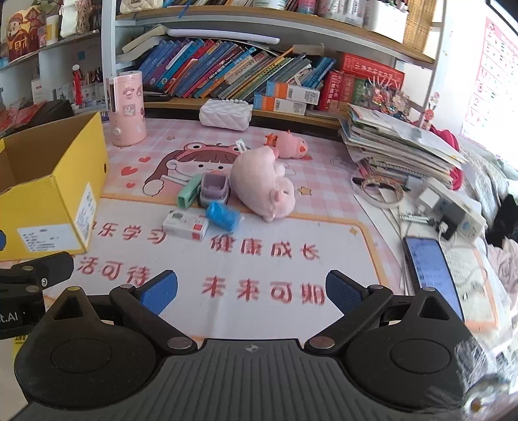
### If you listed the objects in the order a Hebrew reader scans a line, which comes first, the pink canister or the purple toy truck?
The purple toy truck

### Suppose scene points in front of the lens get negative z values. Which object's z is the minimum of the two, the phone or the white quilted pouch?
The white quilted pouch

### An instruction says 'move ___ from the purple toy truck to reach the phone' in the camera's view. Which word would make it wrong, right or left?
Left

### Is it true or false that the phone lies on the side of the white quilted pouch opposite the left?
True

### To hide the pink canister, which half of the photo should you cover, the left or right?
Left

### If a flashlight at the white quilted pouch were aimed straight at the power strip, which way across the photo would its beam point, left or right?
Right

